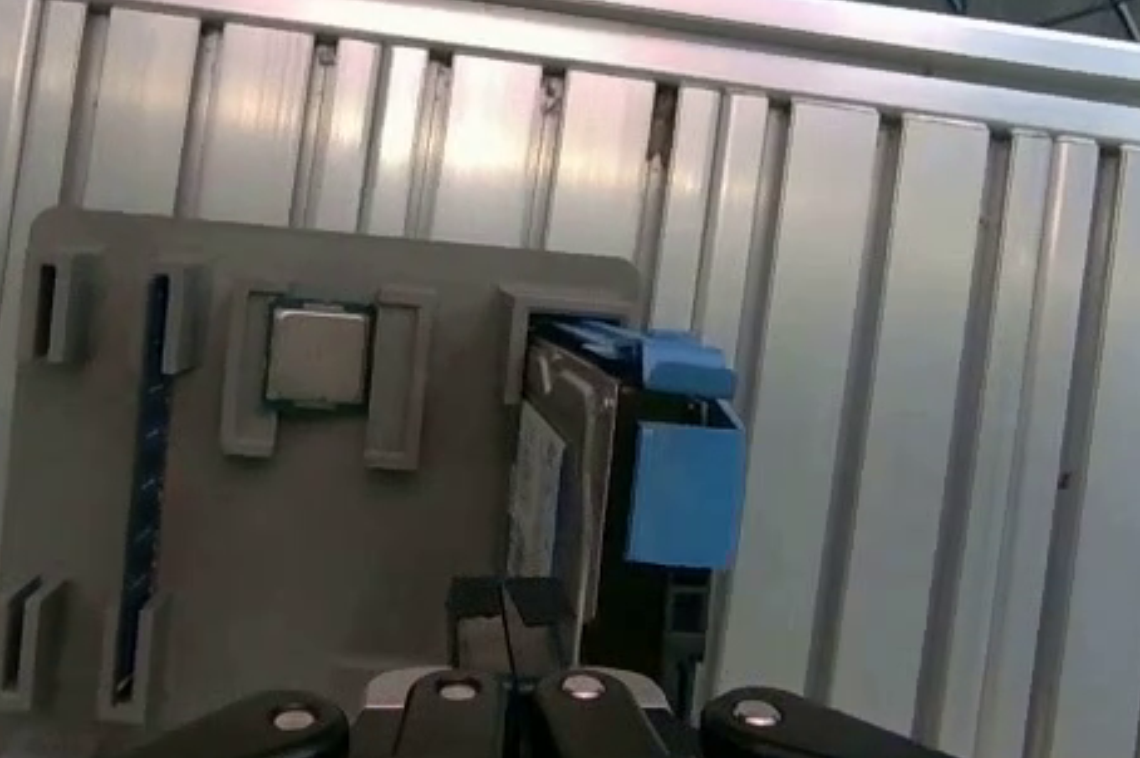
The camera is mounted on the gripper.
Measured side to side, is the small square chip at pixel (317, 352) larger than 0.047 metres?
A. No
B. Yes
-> A. No
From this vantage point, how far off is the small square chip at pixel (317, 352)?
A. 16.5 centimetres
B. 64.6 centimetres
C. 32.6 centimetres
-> C. 32.6 centimetres
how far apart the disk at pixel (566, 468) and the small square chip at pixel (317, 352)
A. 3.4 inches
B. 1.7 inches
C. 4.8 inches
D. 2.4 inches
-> C. 4.8 inches
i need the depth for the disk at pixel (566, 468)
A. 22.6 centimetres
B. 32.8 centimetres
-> A. 22.6 centimetres
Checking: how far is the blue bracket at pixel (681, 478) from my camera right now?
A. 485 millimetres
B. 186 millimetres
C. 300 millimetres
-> B. 186 millimetres
